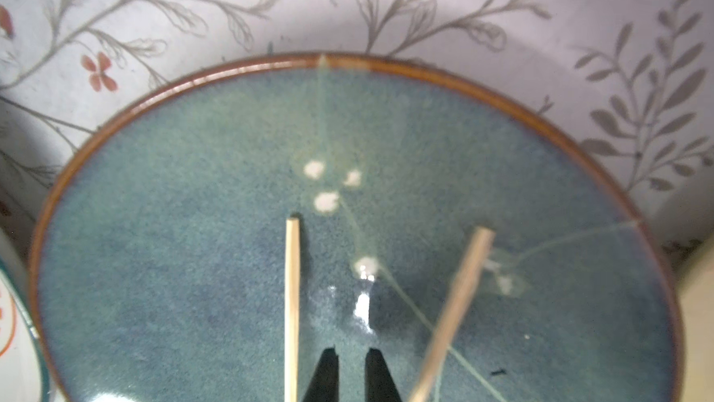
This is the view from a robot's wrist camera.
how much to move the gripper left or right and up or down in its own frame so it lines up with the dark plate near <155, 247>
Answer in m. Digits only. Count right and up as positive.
-0.068, 0.036
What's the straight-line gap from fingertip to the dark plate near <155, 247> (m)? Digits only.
0.079
